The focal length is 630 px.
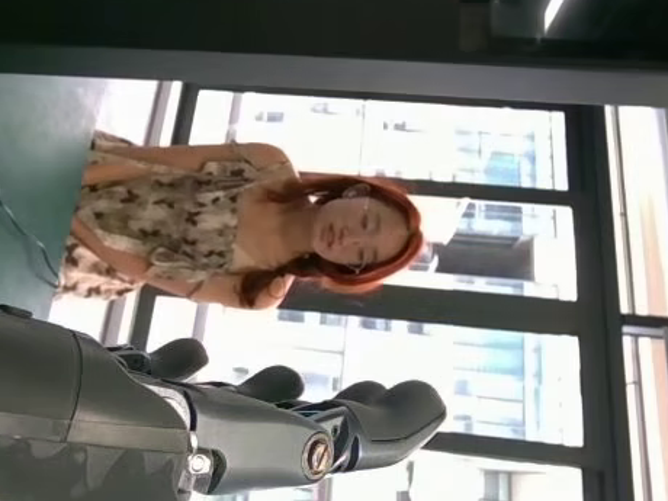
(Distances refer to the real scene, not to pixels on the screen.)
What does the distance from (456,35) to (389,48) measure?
0.04 m

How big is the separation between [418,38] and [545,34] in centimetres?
7.5

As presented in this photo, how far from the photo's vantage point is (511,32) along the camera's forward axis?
1.251ft

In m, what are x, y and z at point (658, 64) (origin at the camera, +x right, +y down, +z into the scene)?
(0.190, -0.110, 0.379)

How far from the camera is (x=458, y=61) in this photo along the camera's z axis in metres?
0.38

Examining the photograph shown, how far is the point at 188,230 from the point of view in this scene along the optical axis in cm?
117.5

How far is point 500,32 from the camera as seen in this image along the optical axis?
1.251 ft

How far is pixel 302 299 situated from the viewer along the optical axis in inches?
108.31

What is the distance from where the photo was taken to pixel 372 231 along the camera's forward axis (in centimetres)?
118.6

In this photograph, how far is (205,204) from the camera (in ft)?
3.89

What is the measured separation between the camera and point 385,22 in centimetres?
38.3

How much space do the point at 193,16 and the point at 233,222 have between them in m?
0.82

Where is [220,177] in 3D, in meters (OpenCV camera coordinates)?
(-0.222, -0.141, 1.197)

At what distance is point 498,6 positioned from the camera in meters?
0.39

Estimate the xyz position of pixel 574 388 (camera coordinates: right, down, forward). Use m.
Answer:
(0.925, 0.532, 2.542)
